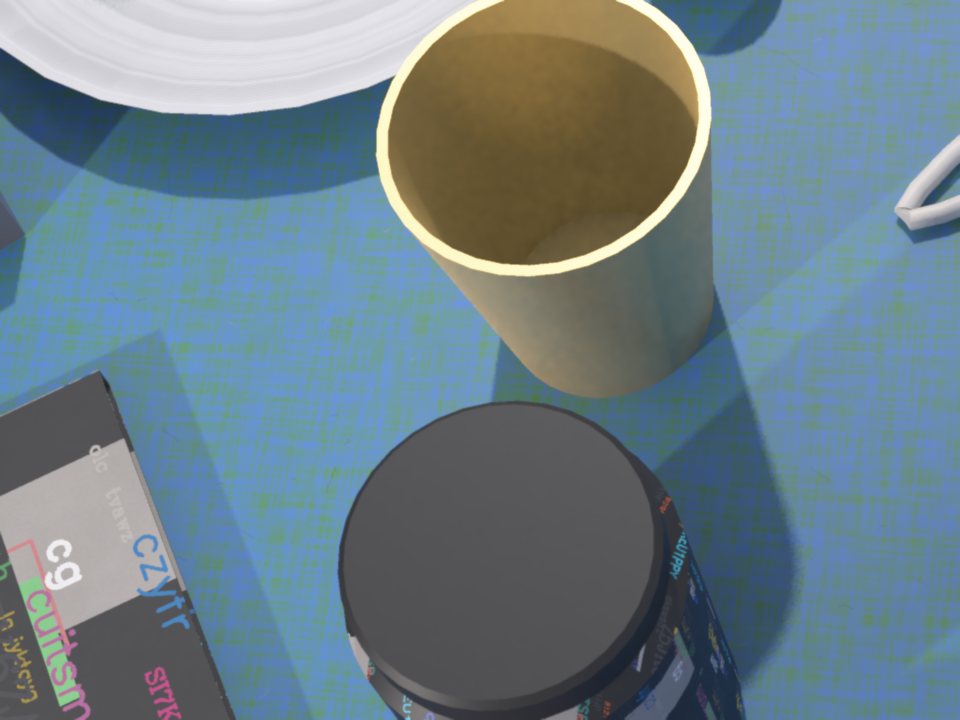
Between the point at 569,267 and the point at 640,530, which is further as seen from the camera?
the point at 569,267

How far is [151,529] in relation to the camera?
0.802 m

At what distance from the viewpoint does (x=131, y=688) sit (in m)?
0.781

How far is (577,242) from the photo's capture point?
822 millimetres

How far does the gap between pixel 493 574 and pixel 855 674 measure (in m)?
0.149

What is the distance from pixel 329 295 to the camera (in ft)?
2.746

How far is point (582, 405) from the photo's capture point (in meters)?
0.802

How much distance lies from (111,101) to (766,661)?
11.01 inches

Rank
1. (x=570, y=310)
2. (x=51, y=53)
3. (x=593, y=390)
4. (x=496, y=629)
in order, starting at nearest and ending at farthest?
1. (x=496, y=629)
2. (x=570, y=310)
3. (x=593, y=390)
4. (x=51, y=53)

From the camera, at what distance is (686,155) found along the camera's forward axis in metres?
0.767

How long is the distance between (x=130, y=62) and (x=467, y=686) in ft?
1.034

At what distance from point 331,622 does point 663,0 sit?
229 millimetres

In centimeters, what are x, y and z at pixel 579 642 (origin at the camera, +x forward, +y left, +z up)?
(63.2, -2.3, -6.6)

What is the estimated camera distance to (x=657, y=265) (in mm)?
724

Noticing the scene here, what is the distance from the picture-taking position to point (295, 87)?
33.41 inches

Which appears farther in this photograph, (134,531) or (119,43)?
(119,43)

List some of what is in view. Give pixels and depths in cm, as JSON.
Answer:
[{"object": "cup", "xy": [562, 180], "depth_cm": 80.9}]

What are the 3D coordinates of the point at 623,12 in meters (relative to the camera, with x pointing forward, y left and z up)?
(0.738, -0.039, 0.095)
